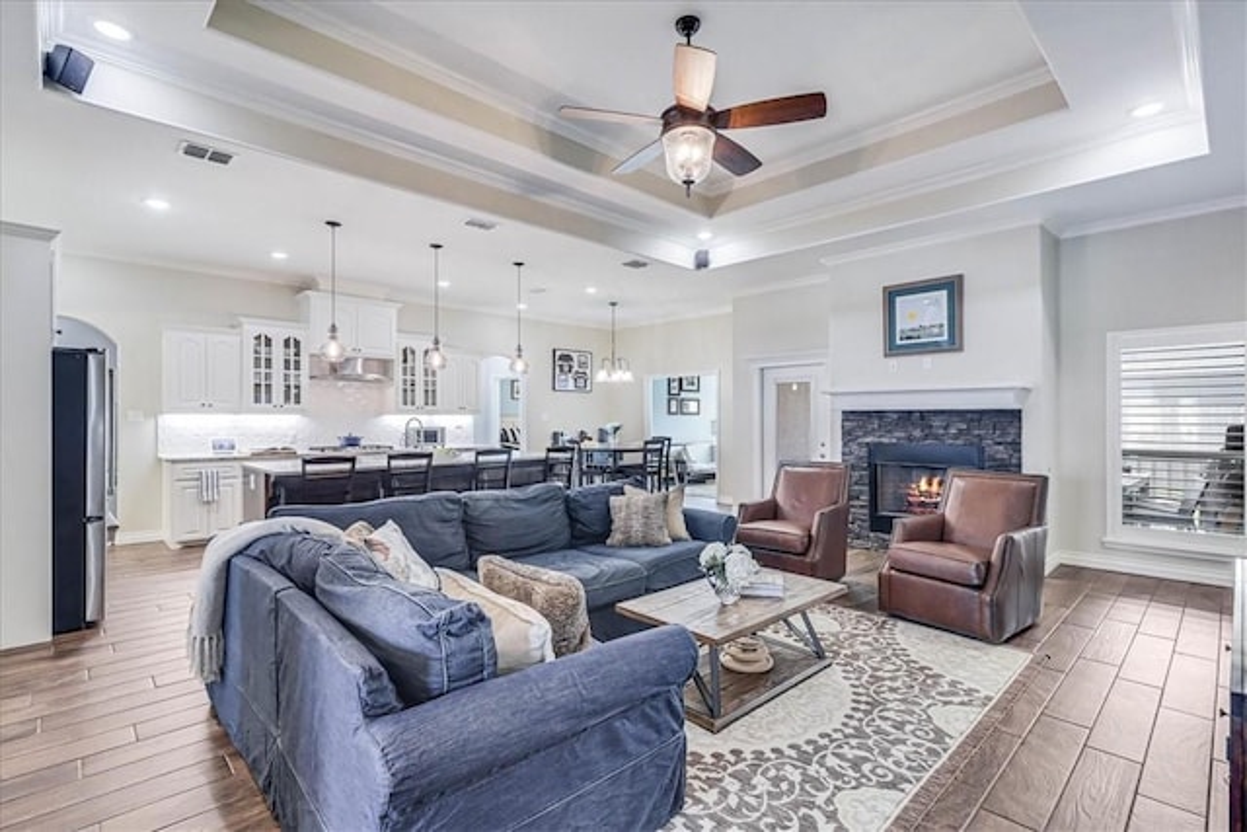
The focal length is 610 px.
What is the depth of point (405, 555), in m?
2.508
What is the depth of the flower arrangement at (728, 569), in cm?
295.3
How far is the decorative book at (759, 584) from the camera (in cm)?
308.2
